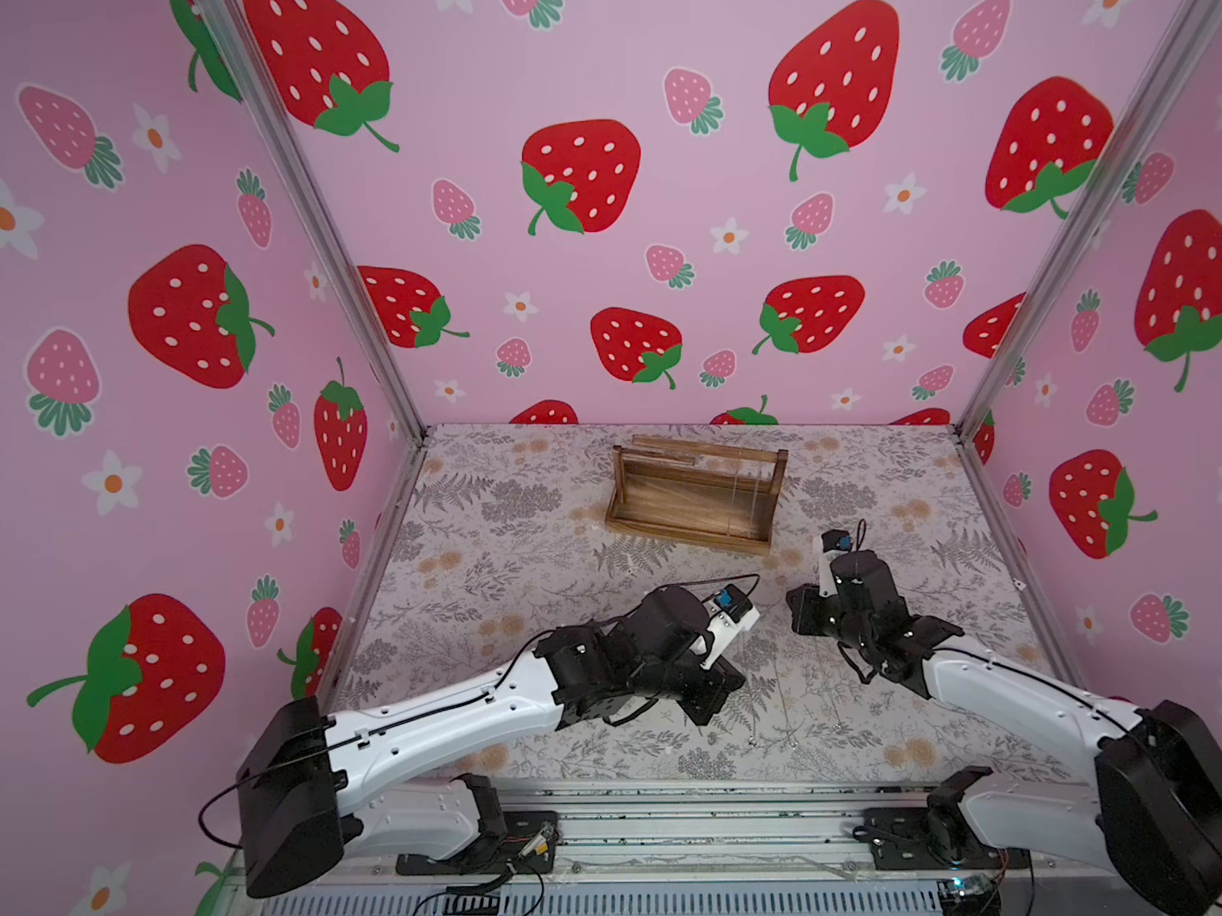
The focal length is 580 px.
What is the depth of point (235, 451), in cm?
74.6
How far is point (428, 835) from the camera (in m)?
0.577
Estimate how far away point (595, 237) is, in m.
0.953
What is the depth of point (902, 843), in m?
0.747
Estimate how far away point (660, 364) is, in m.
1.152
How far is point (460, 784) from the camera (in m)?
0.652
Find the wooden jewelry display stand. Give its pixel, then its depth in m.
(666, 487), 1.134 m
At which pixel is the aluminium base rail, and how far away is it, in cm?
(633, 853), 75.3 cm
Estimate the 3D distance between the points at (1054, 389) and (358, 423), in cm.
125.0
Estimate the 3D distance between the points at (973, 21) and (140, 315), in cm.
104.5
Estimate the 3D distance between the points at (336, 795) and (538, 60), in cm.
85.6
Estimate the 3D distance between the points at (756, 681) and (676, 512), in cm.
34.6
